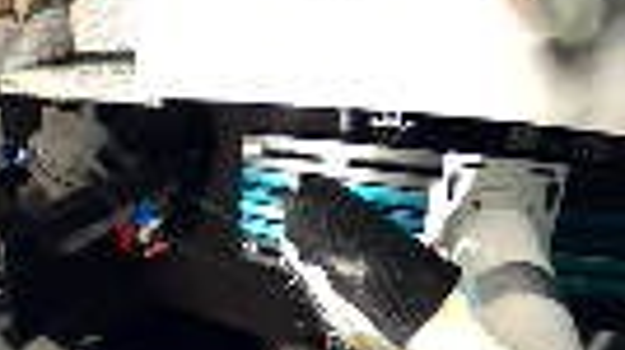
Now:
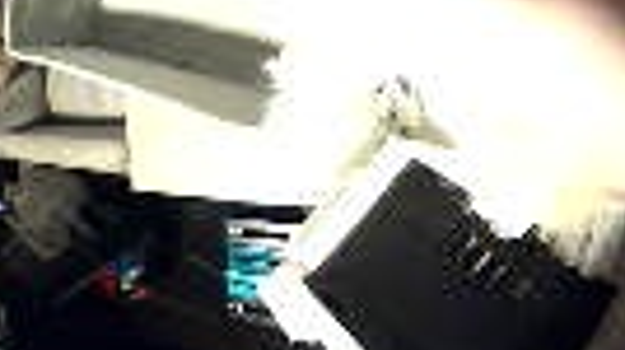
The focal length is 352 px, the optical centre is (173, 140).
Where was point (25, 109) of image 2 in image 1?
[48, 44]
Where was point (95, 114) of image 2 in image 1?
[115, 48]
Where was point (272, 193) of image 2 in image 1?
[296, 92]
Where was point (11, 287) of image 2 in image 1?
[15, 220]
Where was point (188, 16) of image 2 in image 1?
out of view
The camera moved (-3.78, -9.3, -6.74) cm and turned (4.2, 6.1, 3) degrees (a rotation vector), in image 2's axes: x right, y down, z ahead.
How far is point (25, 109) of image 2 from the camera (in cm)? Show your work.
In image 1: (48, 44)
Lens distortion: too large to triangulate
Depth by eye ≈ 105.6 cm
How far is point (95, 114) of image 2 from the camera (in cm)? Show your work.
In image 1: (115, 48)
Lens distortion: small
With the camera's turn undone = (115, 48) rotated by (-4.2, -6.1, -3) degrees = (73, 77)
Shift in y = 77 - 114 = -37 px
Pixels from centre = 77 - 140 = -63 px
Depth = (focal length × move down - pixels from centre × move ahead) / shift = (352 × (-9.3) - (-63) × (-6.74)) / (-37) = (-3273.6 - 424.62) / (-37) = -3698.22 / (-37) = 100.0 cm
